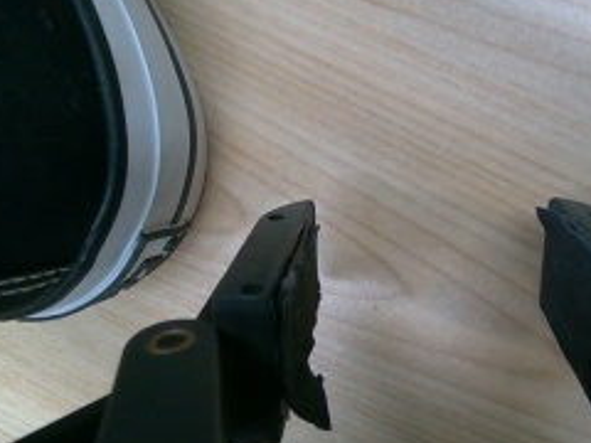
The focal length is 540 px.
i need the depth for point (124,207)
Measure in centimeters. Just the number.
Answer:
10.0
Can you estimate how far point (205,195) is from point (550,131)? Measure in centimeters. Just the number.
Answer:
7.8
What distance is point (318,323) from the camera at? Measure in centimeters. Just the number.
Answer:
12.4
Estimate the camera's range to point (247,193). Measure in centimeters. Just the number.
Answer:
12.5
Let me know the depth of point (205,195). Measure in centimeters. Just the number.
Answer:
12.7
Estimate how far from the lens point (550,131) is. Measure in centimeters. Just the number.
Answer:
10.4
